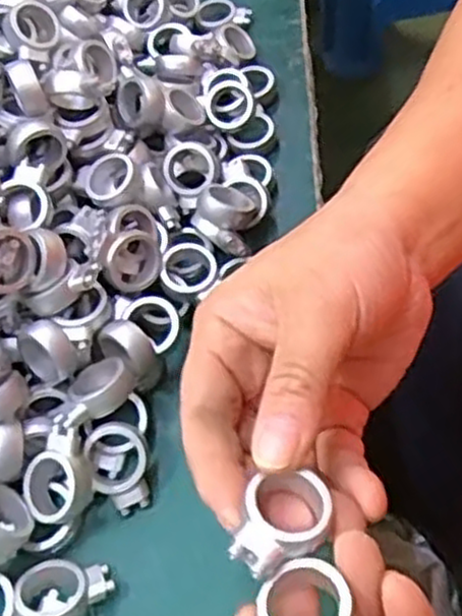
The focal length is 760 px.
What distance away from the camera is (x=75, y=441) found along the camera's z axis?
30.2 cm

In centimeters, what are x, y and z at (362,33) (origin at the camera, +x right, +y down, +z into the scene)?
(20.9, -43.4, 115.2)

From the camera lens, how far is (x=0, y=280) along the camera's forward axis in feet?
1.03

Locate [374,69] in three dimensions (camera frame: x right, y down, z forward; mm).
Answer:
(239, -394, 1214)

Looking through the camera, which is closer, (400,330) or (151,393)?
(400,330)

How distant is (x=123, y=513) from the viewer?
0.31 metres

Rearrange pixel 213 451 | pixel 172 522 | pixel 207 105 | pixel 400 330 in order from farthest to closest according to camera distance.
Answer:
pixel 207 105
pixel 172 522
pixel 400 330
pixel 213 451

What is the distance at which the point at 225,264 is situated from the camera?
35.1cm

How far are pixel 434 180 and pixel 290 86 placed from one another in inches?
5.74

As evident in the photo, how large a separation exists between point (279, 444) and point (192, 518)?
0.290ft

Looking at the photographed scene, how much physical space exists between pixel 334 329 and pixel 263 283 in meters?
0.03

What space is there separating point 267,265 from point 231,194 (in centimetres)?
8.9

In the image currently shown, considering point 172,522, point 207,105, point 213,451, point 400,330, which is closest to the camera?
point 213,451

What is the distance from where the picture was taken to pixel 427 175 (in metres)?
0.29

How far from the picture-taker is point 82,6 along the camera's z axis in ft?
1.29

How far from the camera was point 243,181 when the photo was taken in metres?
0.36

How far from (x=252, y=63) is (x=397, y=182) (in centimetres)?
15.9

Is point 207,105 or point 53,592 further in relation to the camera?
point 207,105

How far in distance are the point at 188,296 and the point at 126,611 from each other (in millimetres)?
122

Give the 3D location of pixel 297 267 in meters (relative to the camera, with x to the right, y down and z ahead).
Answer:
(0.023, -0.014, 0.259)

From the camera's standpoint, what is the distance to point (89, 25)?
1.240 feet

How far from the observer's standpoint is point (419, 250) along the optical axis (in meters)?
0.29

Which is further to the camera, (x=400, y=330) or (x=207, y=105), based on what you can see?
(x=207, y=105)
